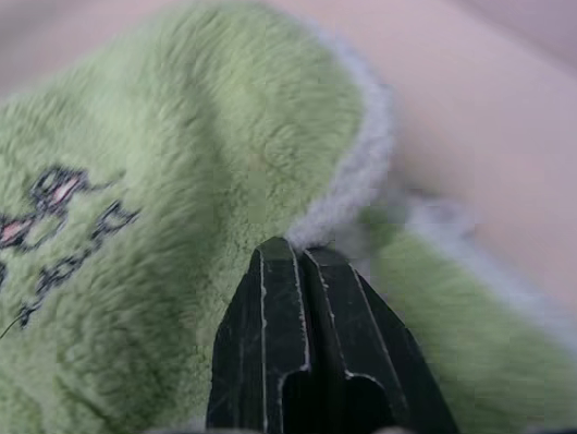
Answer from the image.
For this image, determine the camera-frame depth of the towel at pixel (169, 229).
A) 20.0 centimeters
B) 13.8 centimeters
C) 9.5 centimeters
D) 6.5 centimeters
C
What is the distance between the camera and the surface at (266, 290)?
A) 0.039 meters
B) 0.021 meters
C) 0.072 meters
C
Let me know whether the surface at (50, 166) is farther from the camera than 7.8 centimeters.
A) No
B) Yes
B
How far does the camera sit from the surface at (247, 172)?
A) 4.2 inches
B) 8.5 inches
A
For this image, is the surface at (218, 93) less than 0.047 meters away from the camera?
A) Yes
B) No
B
